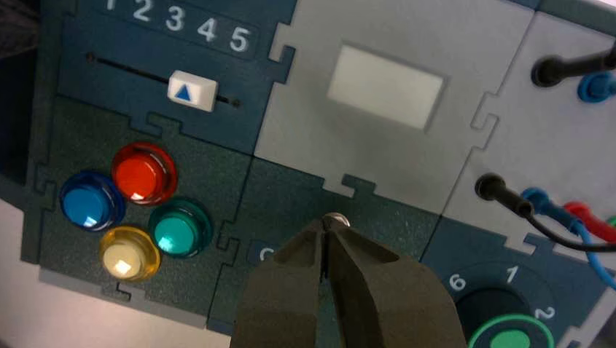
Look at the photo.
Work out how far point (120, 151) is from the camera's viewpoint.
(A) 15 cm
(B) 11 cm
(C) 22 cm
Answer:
A
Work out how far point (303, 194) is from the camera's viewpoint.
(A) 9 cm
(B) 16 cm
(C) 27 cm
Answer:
B
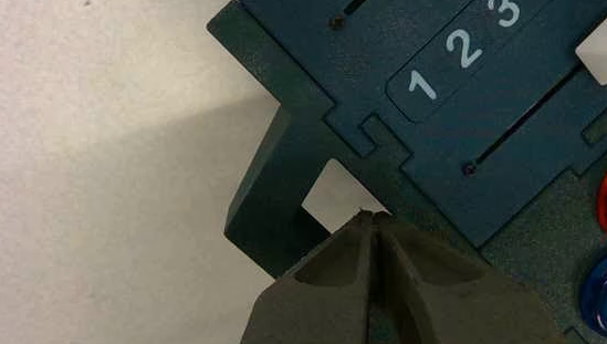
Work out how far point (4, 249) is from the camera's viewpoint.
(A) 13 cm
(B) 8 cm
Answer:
A
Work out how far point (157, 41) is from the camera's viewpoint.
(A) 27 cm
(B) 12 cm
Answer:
B
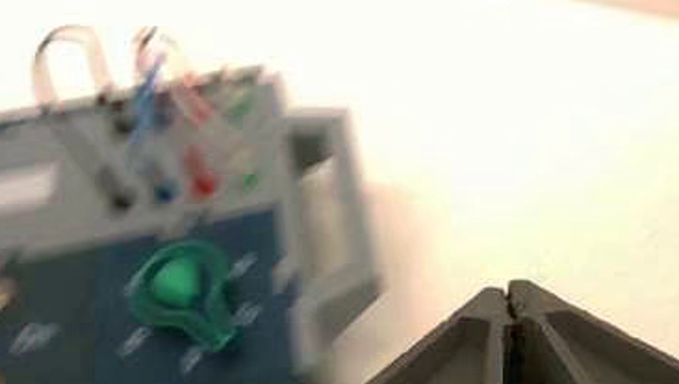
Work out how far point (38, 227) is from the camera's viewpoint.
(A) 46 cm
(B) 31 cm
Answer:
A
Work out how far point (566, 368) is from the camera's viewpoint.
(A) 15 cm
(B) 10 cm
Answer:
B
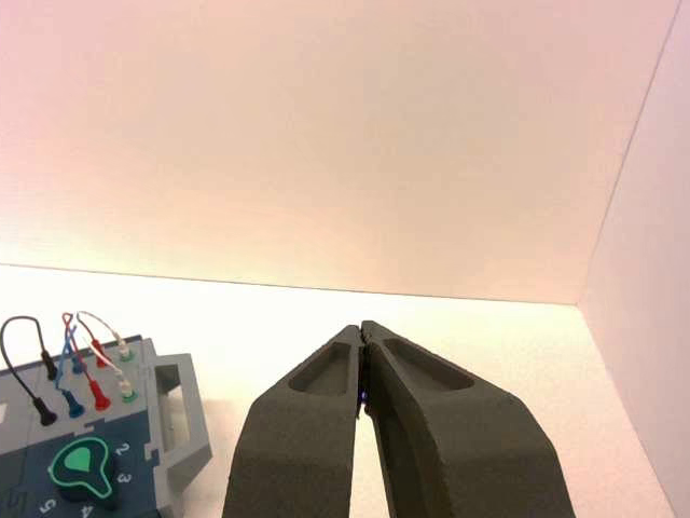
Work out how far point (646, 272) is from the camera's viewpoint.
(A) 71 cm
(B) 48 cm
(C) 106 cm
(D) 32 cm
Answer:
B
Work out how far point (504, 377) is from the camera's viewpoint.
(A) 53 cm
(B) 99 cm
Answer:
A
